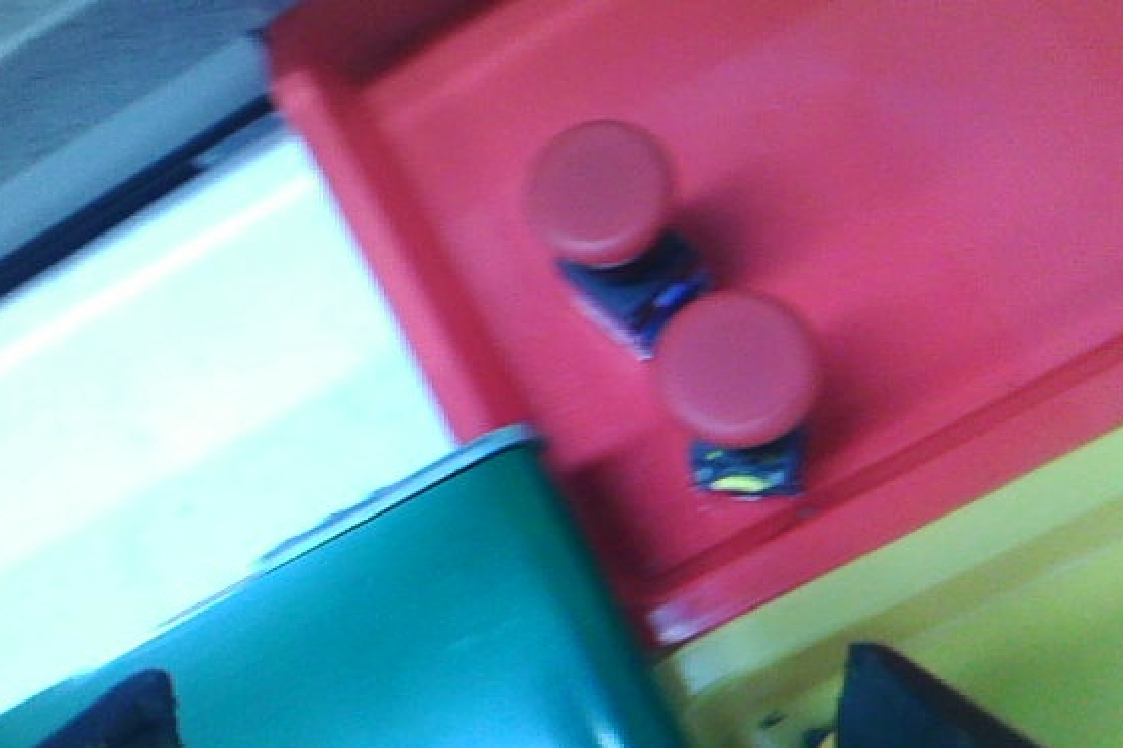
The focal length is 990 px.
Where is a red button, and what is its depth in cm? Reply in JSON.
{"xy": [736, 362], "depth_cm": 22.8}
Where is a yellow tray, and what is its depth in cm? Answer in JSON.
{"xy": [1018, 597], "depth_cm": 27.0}
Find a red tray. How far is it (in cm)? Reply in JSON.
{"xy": [924, 172], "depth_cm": 30.3}
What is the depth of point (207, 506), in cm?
34.6
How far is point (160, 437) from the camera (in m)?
0.358
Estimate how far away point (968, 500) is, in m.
0.251
